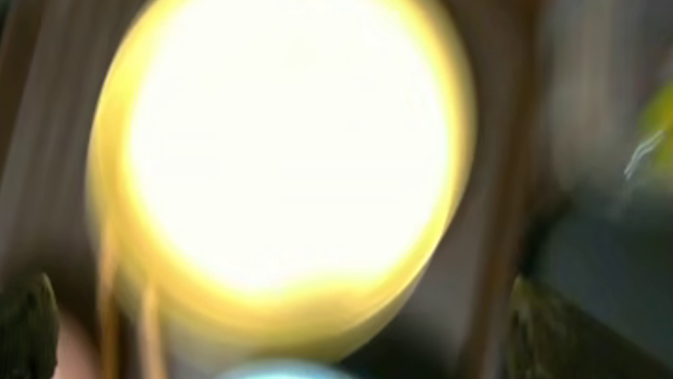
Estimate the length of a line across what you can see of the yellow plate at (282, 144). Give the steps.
True size ≈ 18.3 cm
Edge pixels: (111, 70), (447, 223)
Size in pixels = sqrt((447 - 111)^2 + (223 - 70)^2) = 369 px
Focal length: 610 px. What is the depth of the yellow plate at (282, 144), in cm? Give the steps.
Distance from the camera = focal length * true size / size in pixels = 610 * 18.3 / 369 = 30.3 cm
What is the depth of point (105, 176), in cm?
31.3
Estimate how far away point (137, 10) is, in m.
0.342
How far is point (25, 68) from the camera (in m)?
0.363
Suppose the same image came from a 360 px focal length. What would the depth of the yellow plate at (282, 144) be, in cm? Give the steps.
Distance from the camera = focal length * true size / size in pixels = 360 * 18.3 / 369 = 17.9 cm
